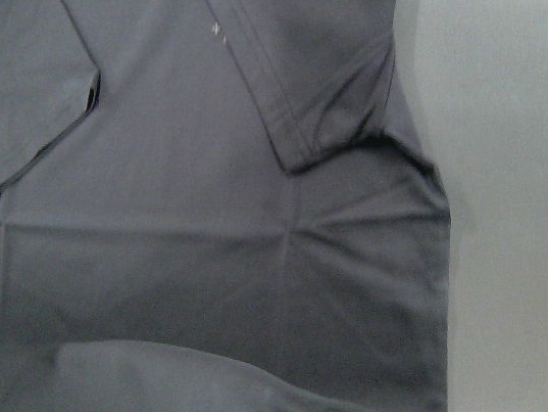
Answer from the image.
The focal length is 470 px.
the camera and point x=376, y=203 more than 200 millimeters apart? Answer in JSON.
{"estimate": true}

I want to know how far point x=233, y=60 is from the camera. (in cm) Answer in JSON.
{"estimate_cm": 35.4}

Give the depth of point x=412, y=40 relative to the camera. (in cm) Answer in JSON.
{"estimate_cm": 31.0}

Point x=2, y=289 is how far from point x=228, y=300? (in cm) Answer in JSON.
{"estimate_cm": 22.9}

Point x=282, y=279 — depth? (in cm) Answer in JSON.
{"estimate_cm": 33.5}

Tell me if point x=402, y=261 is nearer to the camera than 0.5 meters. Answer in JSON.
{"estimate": true}

